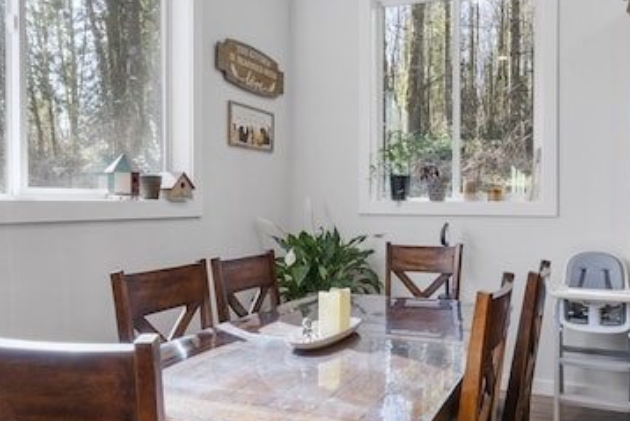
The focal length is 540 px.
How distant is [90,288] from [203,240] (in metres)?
0.80

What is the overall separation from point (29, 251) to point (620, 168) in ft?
9.96

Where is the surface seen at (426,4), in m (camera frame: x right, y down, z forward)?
(0.80, -1.44, 3.75)

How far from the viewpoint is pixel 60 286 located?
7.82 ft

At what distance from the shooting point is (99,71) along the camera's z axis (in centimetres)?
278

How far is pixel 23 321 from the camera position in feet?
7.35

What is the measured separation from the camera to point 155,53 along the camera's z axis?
122 inches

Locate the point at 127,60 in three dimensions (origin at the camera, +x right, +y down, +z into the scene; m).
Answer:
(-0.94, -0.76, 2.94)

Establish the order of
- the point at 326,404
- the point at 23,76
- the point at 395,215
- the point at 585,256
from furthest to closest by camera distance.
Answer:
the point at 395,215
the point at 585,256
the point at 23,76
the point at 326,404

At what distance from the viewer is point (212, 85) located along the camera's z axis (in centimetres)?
328

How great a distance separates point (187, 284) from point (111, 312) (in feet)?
2.49

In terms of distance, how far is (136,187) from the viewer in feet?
9.18

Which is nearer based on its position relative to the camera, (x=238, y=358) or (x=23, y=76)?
(x=238, y=358)

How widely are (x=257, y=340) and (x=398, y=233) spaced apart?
6.88 feet

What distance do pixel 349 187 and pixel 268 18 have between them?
129 centimetres

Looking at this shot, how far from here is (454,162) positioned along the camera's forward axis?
3.62 metres

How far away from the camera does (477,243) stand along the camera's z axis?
3.42 metres

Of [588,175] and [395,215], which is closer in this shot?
[588,175]

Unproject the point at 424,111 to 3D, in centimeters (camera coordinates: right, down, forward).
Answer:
(79, -69, 374)

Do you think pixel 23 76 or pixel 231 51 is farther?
pixel 231 51

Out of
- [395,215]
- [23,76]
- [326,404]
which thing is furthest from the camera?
[395,215]

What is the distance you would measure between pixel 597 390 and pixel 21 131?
10.8ft

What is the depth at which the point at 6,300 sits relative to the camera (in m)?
2.18
